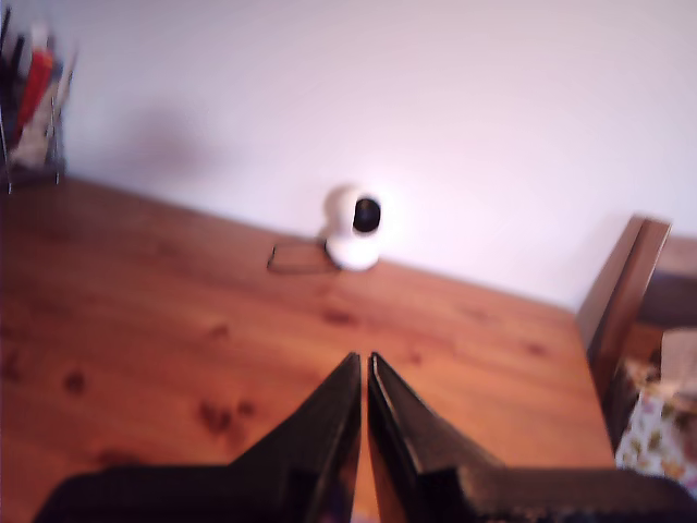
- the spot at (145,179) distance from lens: 87.4 cm
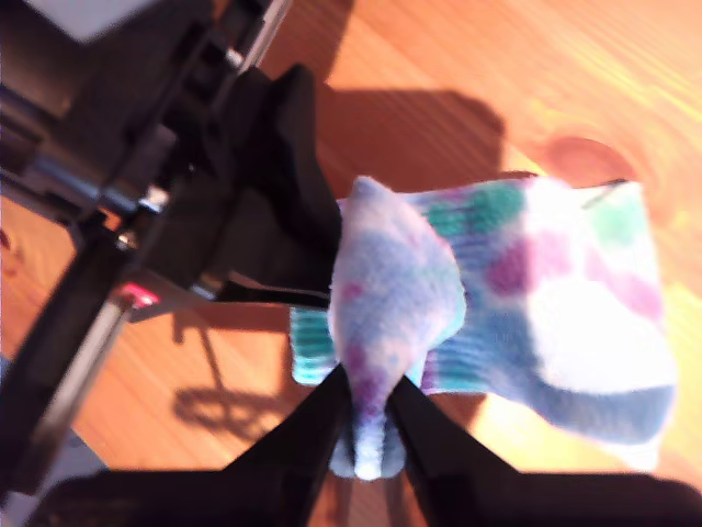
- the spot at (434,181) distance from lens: 20.1 cm
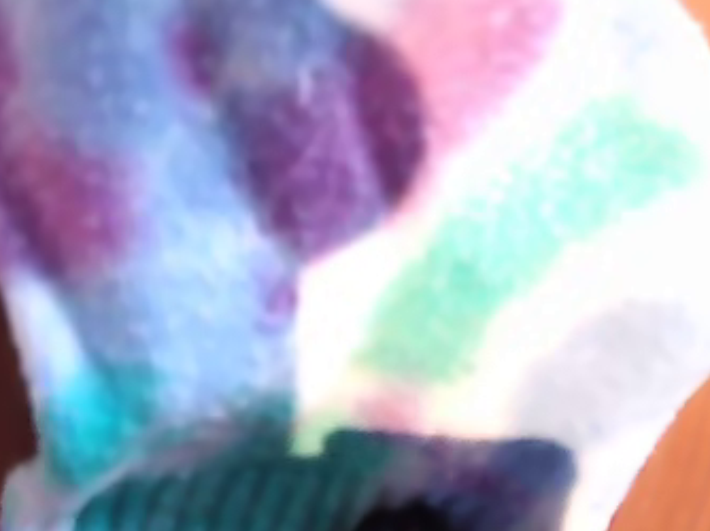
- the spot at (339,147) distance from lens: 10.6 cm
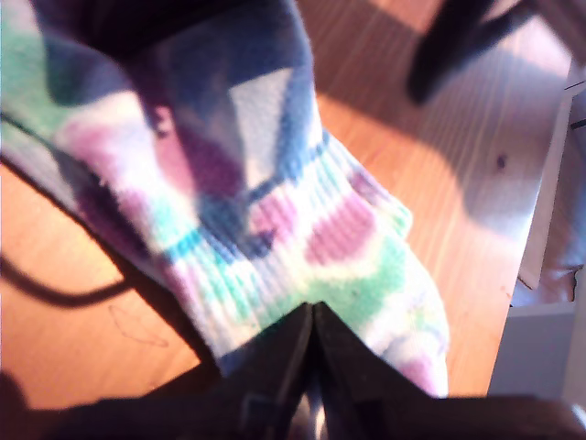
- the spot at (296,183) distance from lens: 13.3 cm
